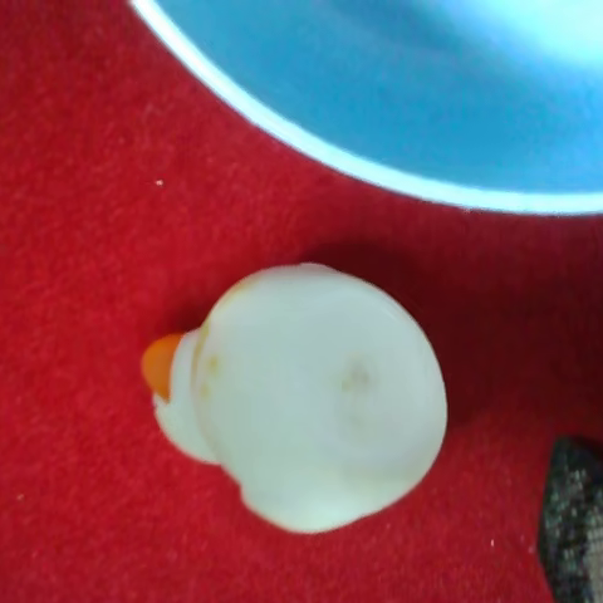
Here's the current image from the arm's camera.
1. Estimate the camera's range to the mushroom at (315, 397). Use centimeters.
The camera is 11.9 cm from the mushroom at (315, 397).
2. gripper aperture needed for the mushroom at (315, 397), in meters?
0.041 m or so.
